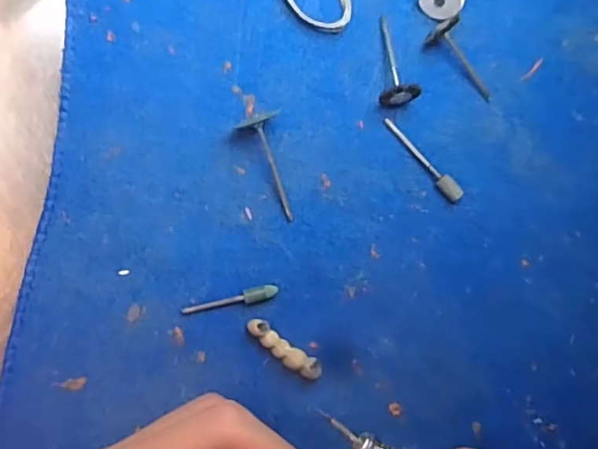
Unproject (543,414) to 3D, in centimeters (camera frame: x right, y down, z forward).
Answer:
(11.5, 8.9, 27.2)

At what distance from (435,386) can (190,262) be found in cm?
12.4

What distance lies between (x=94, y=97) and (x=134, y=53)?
26 millimetres

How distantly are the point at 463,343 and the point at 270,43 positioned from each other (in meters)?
0.162

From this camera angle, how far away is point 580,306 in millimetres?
280

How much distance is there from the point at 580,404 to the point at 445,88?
16.3 cm

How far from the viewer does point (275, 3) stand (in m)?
0.259

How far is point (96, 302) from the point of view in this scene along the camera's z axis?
0.236 metres

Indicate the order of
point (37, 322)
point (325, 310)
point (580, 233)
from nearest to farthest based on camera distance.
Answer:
point (37, 322) < point (325, 310) < point (580, 233)

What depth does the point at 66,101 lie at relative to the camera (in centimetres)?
23.6

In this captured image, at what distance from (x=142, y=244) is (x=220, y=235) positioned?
33 millimetres

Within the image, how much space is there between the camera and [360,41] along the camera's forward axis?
0.266 metres

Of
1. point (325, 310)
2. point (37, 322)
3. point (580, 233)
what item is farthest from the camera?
point (580, 233)

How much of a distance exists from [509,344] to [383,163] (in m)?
0.104

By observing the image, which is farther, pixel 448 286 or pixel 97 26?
pixel 448 286

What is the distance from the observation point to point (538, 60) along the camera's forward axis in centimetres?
28.5

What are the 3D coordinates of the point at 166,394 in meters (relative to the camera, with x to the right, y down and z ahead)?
(-0.057, 0.073, 0.240)

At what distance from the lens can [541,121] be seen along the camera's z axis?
0.282m

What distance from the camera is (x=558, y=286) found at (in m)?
0.278

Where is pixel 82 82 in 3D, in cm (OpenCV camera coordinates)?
(-9.1, -6.0, 23.8)

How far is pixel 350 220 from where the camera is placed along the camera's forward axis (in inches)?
10.13

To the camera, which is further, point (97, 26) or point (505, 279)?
point (505, 279)
